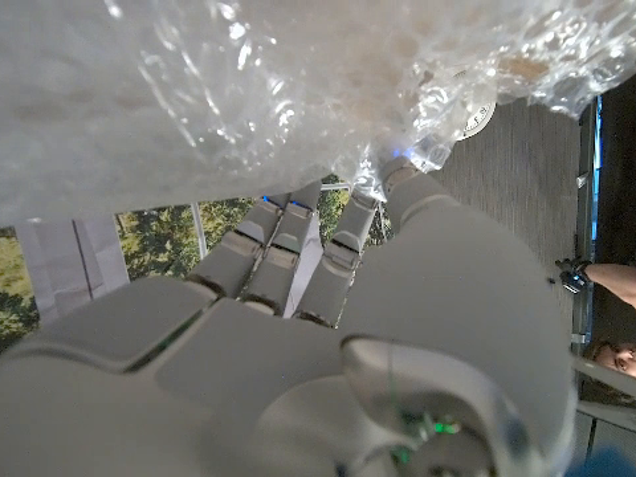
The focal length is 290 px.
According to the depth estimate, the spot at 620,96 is 3.7 feet from the camera.
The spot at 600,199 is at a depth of 4.0 feet.
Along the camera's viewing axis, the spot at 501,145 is 5.1 feet out.
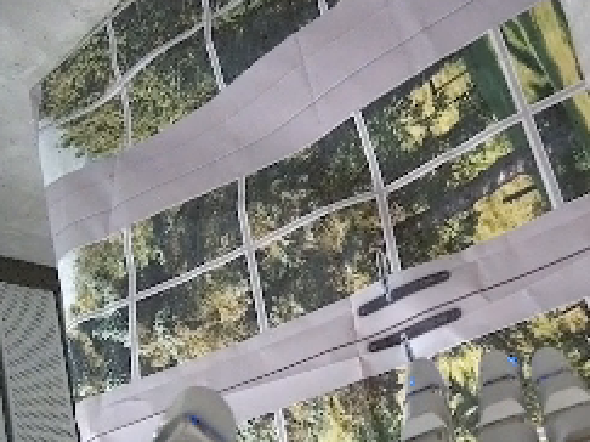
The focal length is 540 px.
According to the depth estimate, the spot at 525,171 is 2.0 feet from the camera.
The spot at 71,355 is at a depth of 2.8 feet.
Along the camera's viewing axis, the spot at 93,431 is 2.5 feet out.
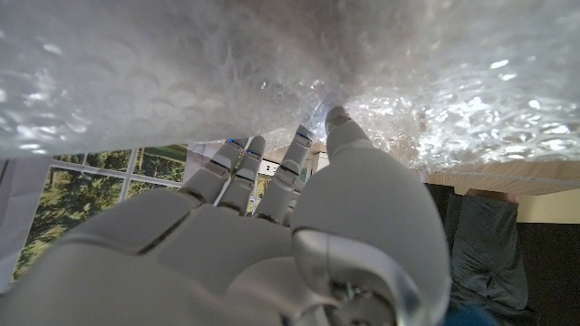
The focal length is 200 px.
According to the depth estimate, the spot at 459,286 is 3.1 feet from the camera.
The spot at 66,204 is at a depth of 1.3 feet.
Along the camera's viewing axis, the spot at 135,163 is 1.5 feet out.
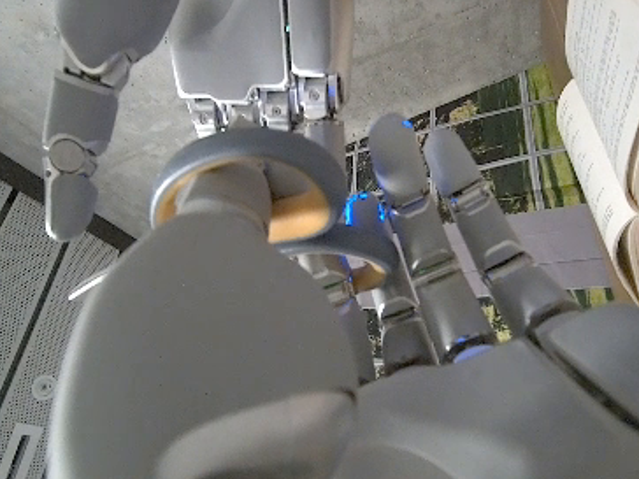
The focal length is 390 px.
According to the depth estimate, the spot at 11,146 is 4.2 feet from the camera.
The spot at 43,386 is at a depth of 4.2 feet.
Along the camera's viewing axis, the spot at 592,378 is 0.2 feet out.
